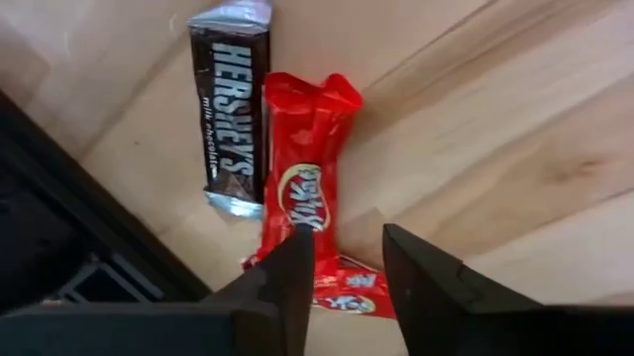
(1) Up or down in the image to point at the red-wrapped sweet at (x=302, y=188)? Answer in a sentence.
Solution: Pointing the TCP at the red-wrapped sweet at (x=302, y=188) means moving it in the image up.
